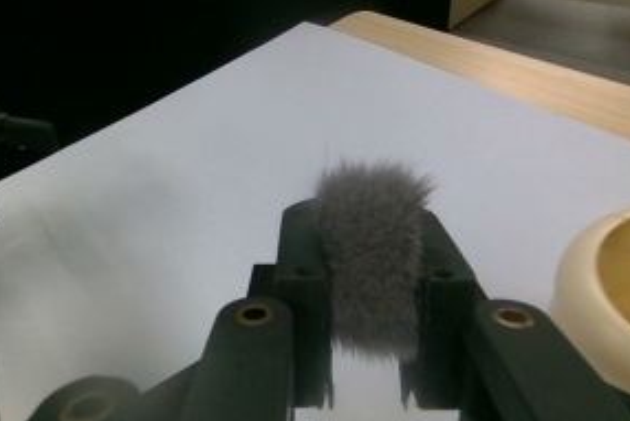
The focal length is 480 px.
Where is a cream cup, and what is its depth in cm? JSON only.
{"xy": [628, 258], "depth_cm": 23.7}
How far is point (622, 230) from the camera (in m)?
0.218
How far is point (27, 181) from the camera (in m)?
0.534
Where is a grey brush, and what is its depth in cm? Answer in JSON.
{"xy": [373, 195], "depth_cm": 8.8}
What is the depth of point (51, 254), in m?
0.437
